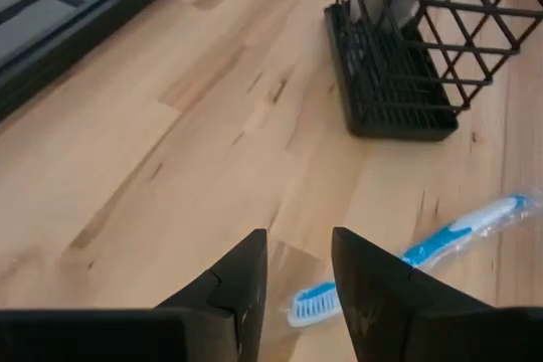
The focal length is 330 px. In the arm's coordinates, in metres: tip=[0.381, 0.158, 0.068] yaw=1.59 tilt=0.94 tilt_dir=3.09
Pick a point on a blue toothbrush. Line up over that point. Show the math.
Blue toothbrush: at (316, 307)
Spot straight below the gripper: (278, 300)
Error right in the picture ≈ 0.017 m
Error up in the picture ≈ -0.006 m
Picture right, in the arm's axes = (cos(yaw), sin(yaw)) = (cos(1.59), sin(1.59)) = (-0.019, 1.000)
Picture up, in the arm's axes = (-sin(yaw), cos(yaw)) = (-1.000, -0.019)
Move = error right × picture right + error up × picture up = 0.017 × (-0.019, 1.000) + (-0.006) × (-1.000, -0.019) = (0.006, 0.017) m
Target = tip + move = (0.381, 0.158) + (0.006, 0.017) = (0.387, 0.175) m
Distance to move = √(0.006² + 0.017²) = 0.018 m
Lined up before moving (within 0.02 m)? 0.018 < 0.02, so yes
